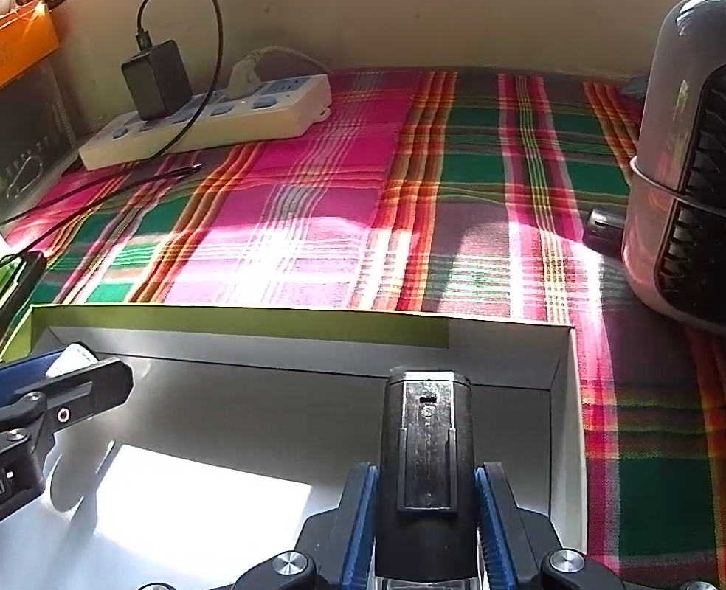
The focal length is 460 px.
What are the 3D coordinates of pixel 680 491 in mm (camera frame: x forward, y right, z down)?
(112, 104, 62)

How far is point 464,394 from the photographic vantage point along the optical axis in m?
0.123

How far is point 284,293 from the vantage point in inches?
8.09

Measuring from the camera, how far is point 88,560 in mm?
128

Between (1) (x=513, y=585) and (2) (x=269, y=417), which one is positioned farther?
(2) (x=269, y=417)

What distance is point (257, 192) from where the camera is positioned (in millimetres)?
270

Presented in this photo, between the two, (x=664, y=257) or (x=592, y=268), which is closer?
(x=664, y=257)

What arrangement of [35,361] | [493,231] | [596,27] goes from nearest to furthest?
[35,361], [493,231], [596,27]

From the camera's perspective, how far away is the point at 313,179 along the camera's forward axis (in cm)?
27.4

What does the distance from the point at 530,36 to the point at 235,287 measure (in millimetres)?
343

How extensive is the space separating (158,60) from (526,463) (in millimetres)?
406

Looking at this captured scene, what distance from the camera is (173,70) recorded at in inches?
13.90

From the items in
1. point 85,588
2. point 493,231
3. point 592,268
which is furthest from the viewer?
point 493,231

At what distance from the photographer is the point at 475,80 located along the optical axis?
1.194 ft

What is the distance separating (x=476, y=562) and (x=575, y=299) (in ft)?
0.397

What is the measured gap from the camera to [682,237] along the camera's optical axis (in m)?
0.129

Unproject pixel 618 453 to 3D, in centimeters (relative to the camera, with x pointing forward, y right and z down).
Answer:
(12.7, 8.5, 5.1)

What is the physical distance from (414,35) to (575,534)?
42.2 cm

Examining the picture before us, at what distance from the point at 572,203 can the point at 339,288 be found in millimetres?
134

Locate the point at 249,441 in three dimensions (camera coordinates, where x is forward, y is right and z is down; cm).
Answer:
(15.3, -4.2, 5.1)

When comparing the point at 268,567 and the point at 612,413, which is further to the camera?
the point at 612,413

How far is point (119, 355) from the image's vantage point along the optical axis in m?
0.199

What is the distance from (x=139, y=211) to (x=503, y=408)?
0.278m
